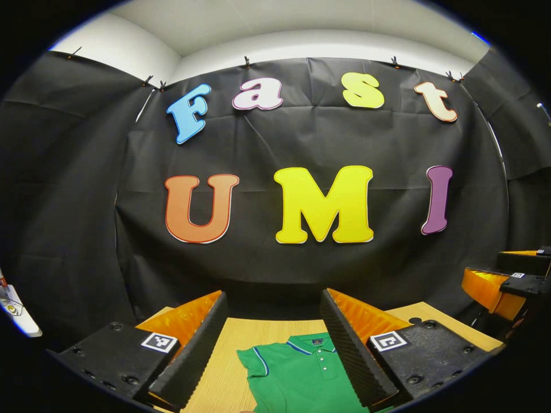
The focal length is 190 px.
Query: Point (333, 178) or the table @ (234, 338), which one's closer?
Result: the table @ (234, 338)
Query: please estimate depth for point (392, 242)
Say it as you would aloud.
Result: twenty-one inches
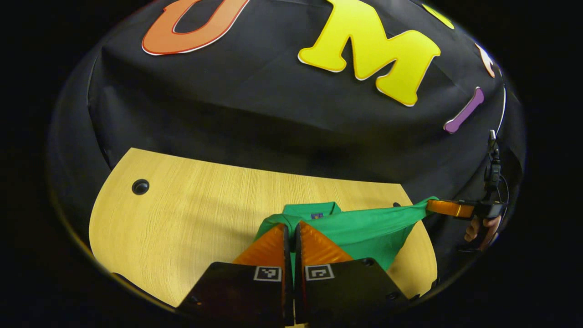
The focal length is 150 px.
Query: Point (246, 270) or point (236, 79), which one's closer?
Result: point (246, 270)
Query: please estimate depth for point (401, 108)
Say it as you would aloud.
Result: twelve inches
